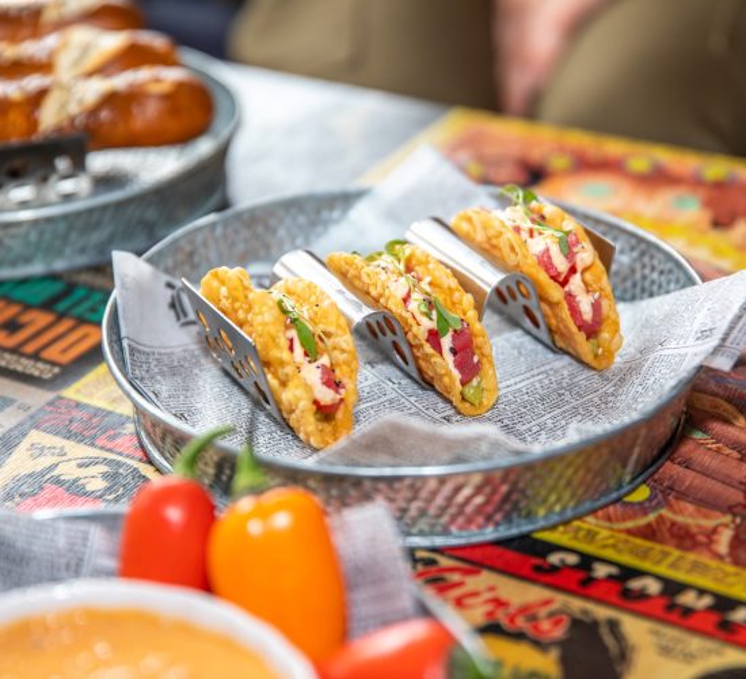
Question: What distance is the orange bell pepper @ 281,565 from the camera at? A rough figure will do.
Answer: About 69 cm

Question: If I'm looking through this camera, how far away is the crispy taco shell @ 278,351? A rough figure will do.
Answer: About 87 cm

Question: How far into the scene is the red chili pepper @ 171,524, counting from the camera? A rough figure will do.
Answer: About 71 cm

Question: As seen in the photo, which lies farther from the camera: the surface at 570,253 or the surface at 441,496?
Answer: The surface at 570,253

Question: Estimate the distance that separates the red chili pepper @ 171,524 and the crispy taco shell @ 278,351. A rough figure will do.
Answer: About 17 cm

